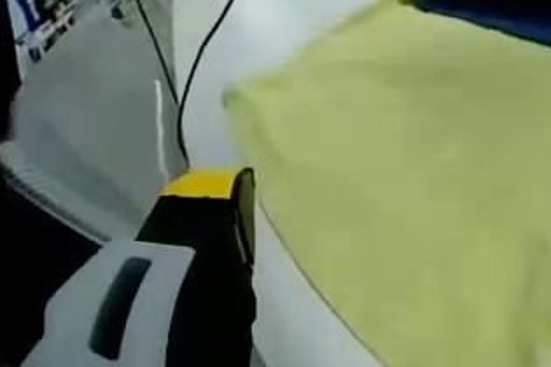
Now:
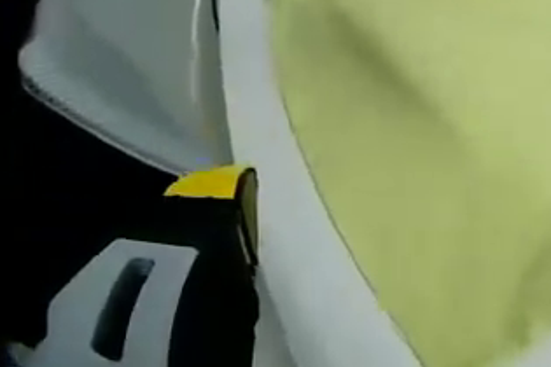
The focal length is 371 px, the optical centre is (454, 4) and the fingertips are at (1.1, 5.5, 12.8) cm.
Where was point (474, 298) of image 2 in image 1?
[471, 336]
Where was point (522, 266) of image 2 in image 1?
[512, 295]
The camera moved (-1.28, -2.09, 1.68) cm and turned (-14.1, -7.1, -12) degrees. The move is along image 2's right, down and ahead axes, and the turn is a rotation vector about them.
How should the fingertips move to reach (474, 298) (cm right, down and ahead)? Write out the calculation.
In image 1: (471, 336)
Lens distortion: too large to triangulate
Depth ≈ 13.3 cm
Right of the camera ≈ 0.9 cm
Down from the camera ≈ 13.7 cm
From the fingertips = (right, down, depth) - fingertips = (0.9, 13.7, 13.3) - (1.1, 5.5, 12.8) = (-0.2, 8.2, 0.5) cm
Would the fingertips close on that exact spot? no
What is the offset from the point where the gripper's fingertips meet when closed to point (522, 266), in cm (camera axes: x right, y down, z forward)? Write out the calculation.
In image 1: (512, 295)
Lens distortion: too large to triangulate
Depth ≈ 14.3 cm
Right of the camera ≈ 3.2 cm
Down from the camera ≈ 12.5 cm
From the fingertips = (right, down, depth) - fingertips = (3.2, 12.5, 14.3) - (1.1, 5.5, 12.8) = (2.1, 7.0, 1.5) cm
Would the fingertips close on that exact spot? no
